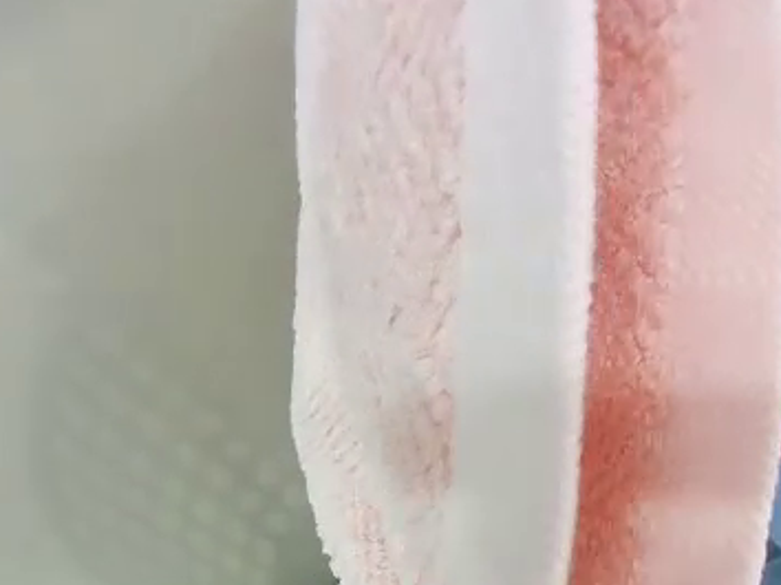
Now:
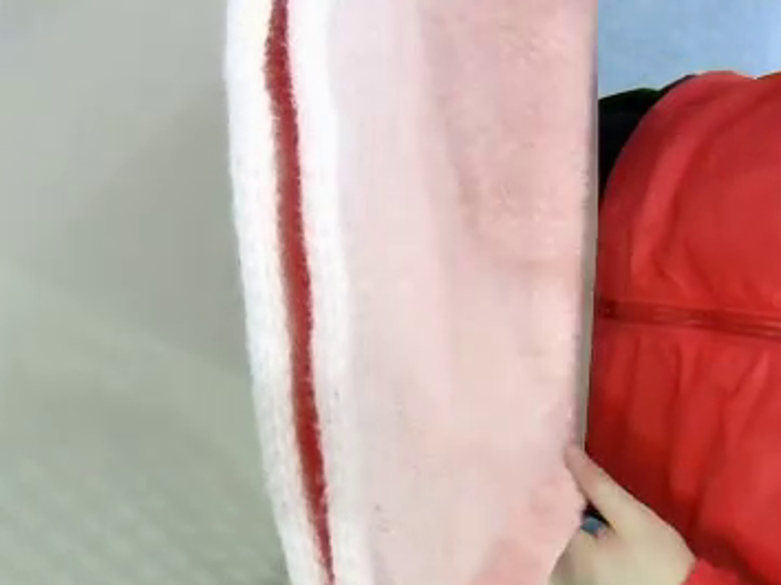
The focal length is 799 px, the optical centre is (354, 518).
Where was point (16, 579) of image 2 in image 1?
[112, 530]
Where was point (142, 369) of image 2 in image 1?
[247, 318]
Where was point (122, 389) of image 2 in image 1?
[227, 337]
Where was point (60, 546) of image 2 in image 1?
[159, 496]
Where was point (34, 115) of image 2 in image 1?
[138, 62]
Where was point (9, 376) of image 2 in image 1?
[112, 322]
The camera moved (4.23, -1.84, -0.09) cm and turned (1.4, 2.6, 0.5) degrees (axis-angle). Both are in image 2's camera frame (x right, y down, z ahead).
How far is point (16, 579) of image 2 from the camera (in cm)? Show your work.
In image 1: (112, 530)
Lens distortion: too large to triangulate
Depth ~ 47.7 cm
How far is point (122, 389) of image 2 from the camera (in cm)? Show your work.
In image 1: (227, 337)
Lens distortion: too large to triangulate
Depth ~ 46.8 cm
